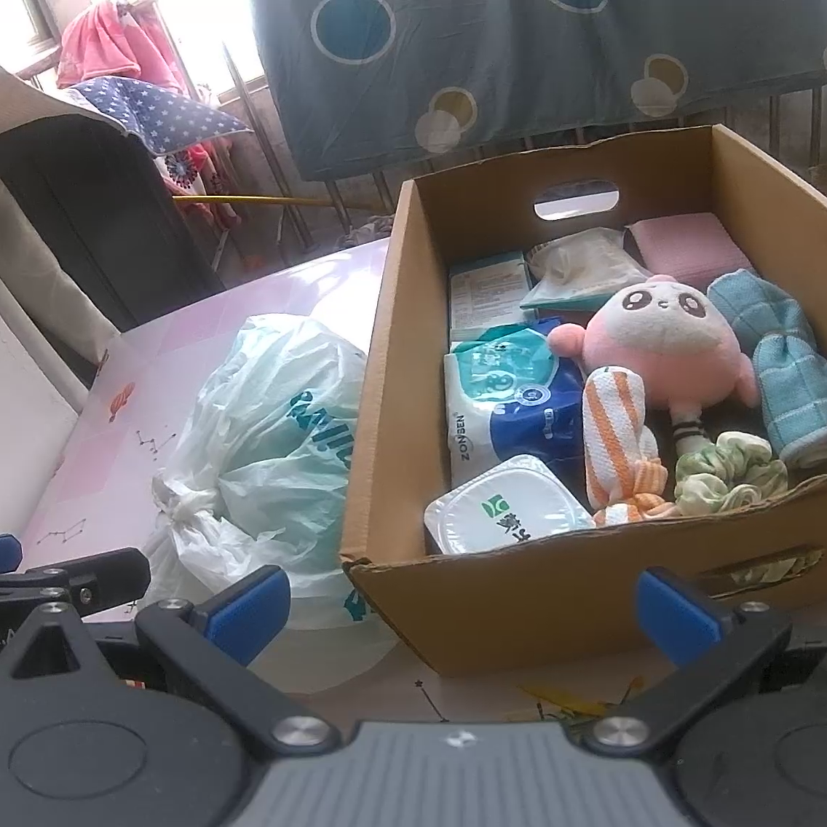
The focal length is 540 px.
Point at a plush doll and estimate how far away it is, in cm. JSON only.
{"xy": [661, 330], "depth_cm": 28.1}
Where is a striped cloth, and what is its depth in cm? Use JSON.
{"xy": [624, 471], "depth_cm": 25.4}
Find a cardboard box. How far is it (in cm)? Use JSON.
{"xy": [560, 596], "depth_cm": 20.8}
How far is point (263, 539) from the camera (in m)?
0.28
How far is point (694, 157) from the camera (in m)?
0.40
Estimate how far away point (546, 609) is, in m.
0.22
